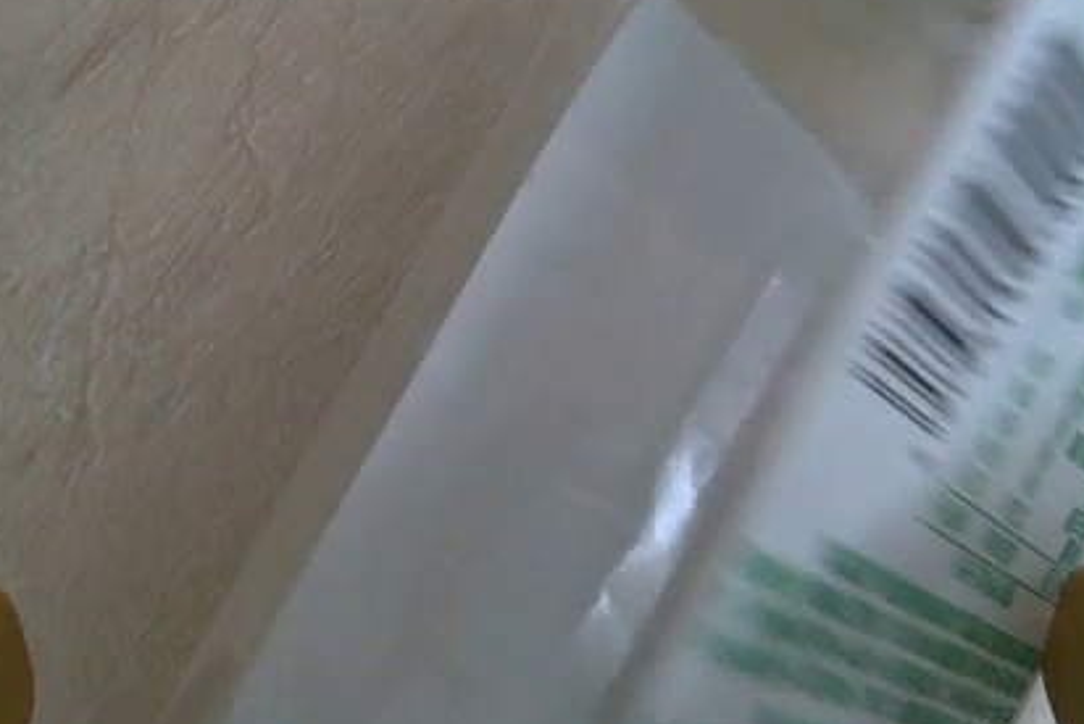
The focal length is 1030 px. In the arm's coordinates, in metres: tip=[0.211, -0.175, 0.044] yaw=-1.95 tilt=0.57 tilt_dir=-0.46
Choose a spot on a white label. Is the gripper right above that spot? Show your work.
White label: at (830, 701)
Going straight down, the gripper lands at: (514, 563)
Gap right in the picture ≈ 0.023 m
Gap up in the picture ≈ -0.003 m
Picture right, in the arm's axes = (cos(yaw), sin(yaw)) = (cos(-1.95), sin(-1.95)) = (-0.370, -0.929)
Picture up, in the arm's axes = (-sin(yaw), cos(yaw)) = (0.929, -0.370)
Move = gap right × picture right + gap up × picture up = 0.023 × (-0.370, -0.929) + (-0.003) × (0.929, -0.370) = (-0.011, -0.020) m
Goal = tip + move = (0.211, -0.175) + (-0.011, -0.020) = (0.200, -0.195) m
Distance to move = √((-0.011)² + (-0.020)²) = 0.023 m
Lined up (within 0.02 m)? 0.023 ≥ 0.02, so no
